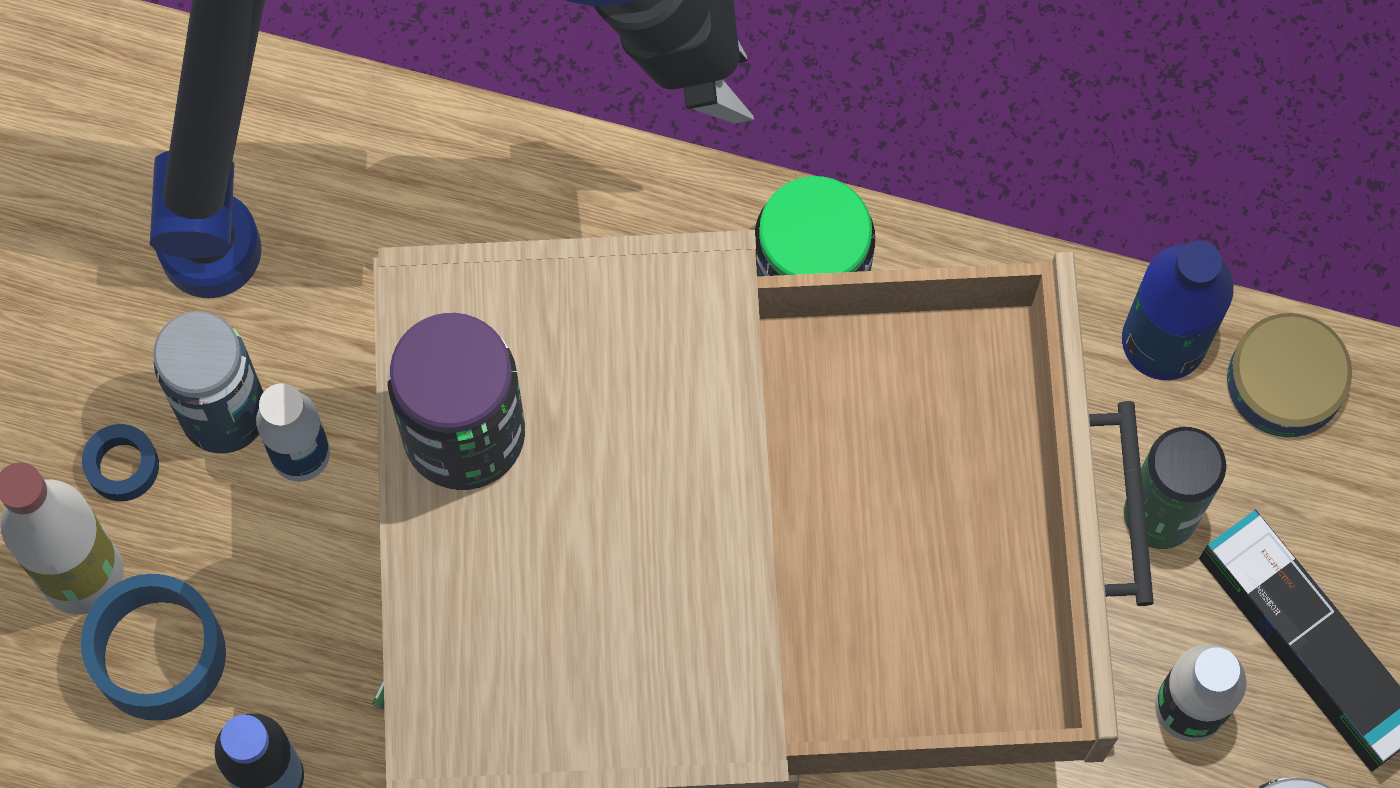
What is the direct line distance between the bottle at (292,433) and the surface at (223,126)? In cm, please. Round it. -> 25
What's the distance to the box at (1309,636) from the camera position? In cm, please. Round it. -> 228
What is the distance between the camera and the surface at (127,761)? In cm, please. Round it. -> 229
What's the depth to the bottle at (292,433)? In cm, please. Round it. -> 226
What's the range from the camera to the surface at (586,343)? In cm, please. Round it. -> 207
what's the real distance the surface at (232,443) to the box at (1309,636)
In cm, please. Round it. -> 77
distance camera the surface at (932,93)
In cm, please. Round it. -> 331
